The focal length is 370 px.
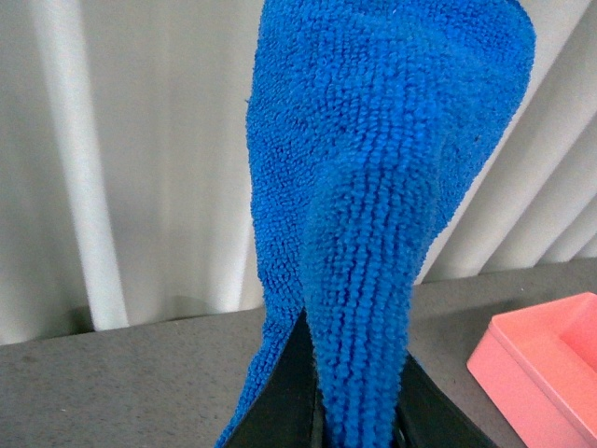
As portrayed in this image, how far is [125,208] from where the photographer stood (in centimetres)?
38.9

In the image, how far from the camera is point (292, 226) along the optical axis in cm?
10.4

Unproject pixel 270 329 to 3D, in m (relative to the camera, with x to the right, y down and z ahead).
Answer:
(-0.008, 0.029, 0.110)

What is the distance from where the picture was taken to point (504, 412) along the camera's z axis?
49.5 cm

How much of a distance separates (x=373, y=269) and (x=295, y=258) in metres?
0.043

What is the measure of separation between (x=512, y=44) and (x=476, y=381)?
0.563 meters

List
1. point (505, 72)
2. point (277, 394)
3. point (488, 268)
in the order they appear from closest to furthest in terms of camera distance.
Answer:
point (277, 394)
point (505, 72)
point (488, 268)

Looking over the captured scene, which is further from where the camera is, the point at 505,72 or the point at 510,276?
the point at 510,276

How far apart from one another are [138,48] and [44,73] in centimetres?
7.6

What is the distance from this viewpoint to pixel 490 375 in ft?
1.689

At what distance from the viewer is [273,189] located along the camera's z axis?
110mm

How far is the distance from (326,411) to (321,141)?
0.054 m

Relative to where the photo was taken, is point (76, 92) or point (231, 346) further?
point (231, 346)

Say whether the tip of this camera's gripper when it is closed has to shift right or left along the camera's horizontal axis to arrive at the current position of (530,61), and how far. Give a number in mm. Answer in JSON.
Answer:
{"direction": "right", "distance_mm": 57}

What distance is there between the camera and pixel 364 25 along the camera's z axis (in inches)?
3.32

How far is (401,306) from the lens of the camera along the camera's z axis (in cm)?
6.5

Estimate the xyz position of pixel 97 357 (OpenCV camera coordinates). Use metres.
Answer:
(-0.250, 0.159, 0.459)

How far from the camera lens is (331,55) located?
0.272 feet

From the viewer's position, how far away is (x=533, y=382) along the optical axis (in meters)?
0.450

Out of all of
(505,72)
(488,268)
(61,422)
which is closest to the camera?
(505,72)

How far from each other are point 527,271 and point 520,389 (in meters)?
0.428

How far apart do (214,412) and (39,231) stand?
0.931ft

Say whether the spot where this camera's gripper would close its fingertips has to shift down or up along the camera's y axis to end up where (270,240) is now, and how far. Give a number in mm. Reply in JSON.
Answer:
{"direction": "up", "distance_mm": 18}

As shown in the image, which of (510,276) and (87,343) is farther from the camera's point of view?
(510,276)

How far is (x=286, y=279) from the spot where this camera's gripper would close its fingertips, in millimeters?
15

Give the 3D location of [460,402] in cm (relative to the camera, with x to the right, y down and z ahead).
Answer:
(22.5, 24.0, 51.2)

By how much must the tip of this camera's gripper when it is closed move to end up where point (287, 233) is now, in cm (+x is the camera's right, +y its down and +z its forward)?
(-1.2, -2.0, 0.5)
